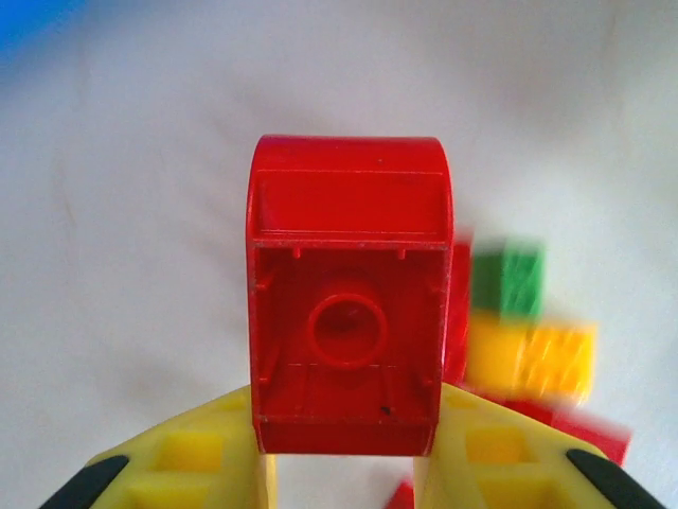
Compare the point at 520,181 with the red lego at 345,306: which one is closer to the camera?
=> The red lego at 345,306.
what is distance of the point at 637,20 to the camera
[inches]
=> 8.7 inches.
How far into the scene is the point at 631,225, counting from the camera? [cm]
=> 21.5 centimeters.
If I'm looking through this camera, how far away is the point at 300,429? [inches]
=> 2.8 inches.
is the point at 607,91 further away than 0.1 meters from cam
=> Yes.
